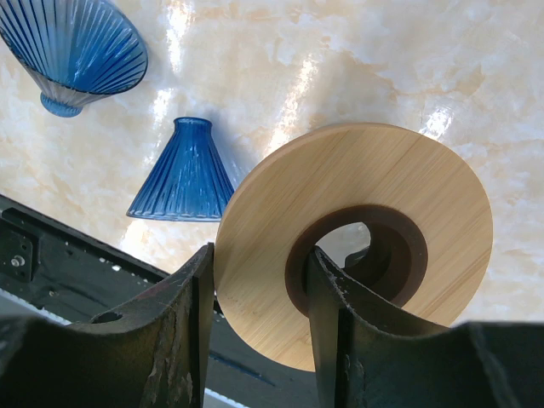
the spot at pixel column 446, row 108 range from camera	246 millimeters
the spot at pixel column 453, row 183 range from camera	128 millimeters
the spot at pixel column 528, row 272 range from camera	280 millimeters
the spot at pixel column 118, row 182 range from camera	328 millimeters
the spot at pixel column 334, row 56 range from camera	248 millimeters
